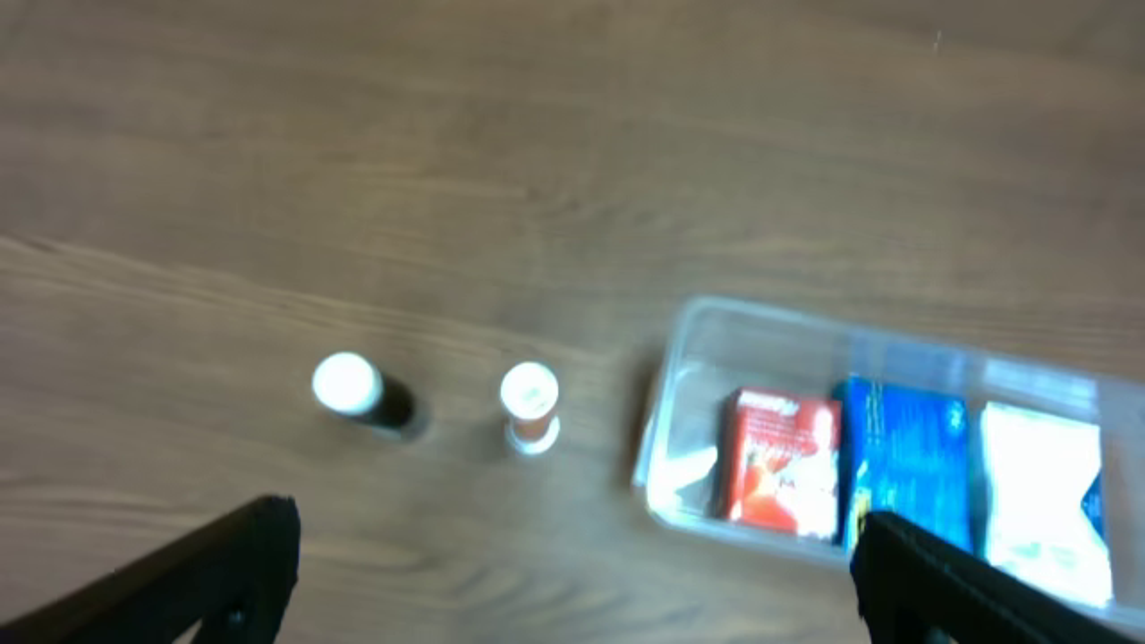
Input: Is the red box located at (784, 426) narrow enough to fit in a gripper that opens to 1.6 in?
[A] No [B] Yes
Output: [A]
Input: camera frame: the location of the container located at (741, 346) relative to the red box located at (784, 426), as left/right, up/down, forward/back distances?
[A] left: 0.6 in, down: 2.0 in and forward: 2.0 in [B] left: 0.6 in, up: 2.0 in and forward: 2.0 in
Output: [B]
